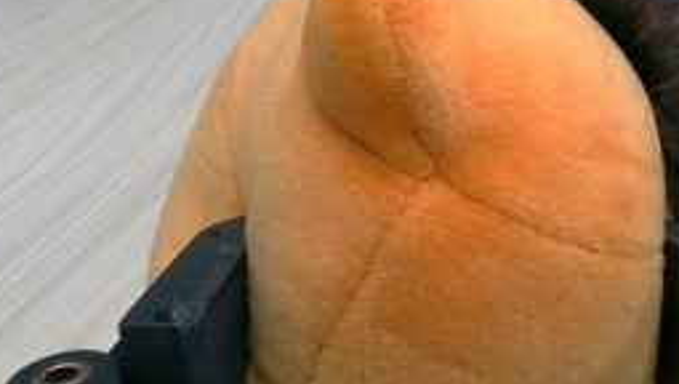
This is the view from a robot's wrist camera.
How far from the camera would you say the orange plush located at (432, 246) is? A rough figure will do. 3 in
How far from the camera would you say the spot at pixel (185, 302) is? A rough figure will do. 3 in
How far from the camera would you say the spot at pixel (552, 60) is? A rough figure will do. 3 in
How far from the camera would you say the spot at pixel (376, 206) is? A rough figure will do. 3 in
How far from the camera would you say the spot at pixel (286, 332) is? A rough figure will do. 3 in
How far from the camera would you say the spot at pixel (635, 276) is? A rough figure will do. 3 in
